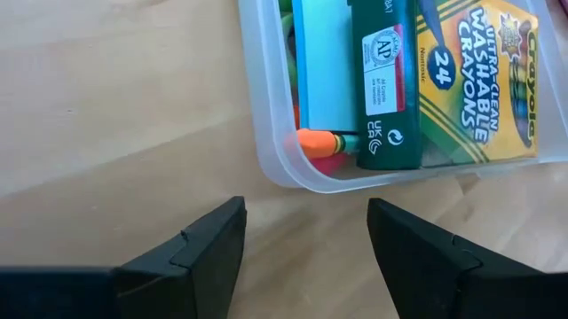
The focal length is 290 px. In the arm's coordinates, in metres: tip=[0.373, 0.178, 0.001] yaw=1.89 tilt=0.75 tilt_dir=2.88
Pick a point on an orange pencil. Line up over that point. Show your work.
Orange pencil: pixel (316, 141)
Spot straight below the gripper: (296, 214)
Offset right in the picture ≈ 0.001 m
Offset up in the picture ≈ 0.027 m
Picture right, in the arm's axes = (cos(yaw), sin(yaw)) = (cos(1.89), sin(1.89)) = (-0.314, 0.949)
Picture up, in the arm's axes = (-sin(yaw), cos(yaw)) = (-0.949, -0.314)
Move = offset right × picture right + offset up × picture up = 0.001 × (-0.314, 0.949) + 0.027 × (-0.949, -0.314) = (-0.026, -0.008) m
Target = tip + move = (0.373, 0.178) + (-0.026, -0.008) = (0.347, 0.170) m
Distance to move = √((-0.026)² + (-0.008)²) = 0.027 m
Lined up to begin with (within 0.02 m)? 0.027 ≥ 0.02, so no
